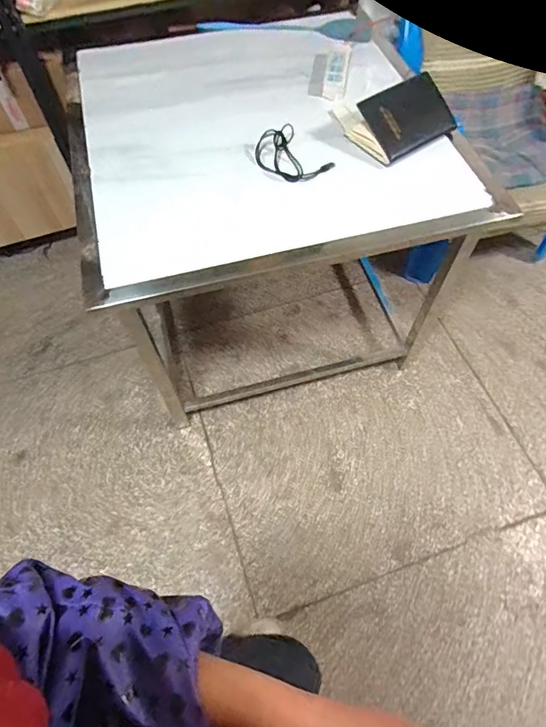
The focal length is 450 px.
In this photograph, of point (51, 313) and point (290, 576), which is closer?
point (290, 576)

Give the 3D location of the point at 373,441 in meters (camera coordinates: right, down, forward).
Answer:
(0.308, 0.239, 1.374)

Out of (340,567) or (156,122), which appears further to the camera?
(340,567)

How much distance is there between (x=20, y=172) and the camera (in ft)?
4.939

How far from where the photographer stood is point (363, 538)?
1234 millimetres

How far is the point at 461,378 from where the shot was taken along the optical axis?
1490 mm

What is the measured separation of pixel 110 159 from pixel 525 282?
4.984ft

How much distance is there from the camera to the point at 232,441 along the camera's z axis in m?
1.374

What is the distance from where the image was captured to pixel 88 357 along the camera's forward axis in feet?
5.034

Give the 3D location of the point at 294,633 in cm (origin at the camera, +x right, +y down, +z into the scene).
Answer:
(5.4, 67.3, 111.8)

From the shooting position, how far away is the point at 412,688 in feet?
3.502

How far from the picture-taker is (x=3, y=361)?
1526 millimetres

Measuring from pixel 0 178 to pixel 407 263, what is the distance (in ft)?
4.747

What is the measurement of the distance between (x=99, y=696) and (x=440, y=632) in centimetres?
111.7

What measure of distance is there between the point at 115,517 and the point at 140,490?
0.320 ft

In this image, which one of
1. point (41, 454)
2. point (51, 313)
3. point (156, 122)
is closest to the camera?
point (156, 122)

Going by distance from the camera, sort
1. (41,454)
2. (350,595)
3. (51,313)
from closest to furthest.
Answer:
(350,595)
(41,454)
(51,313)

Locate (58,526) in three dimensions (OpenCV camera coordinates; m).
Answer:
(-0.600, 0.456, 1.254)

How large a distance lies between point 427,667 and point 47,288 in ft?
5.452

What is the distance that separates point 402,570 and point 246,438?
0.564 metres

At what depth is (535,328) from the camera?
1594 millimetres

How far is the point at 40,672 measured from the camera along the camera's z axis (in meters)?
0.258

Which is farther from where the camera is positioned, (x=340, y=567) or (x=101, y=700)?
(x=340, y=567)
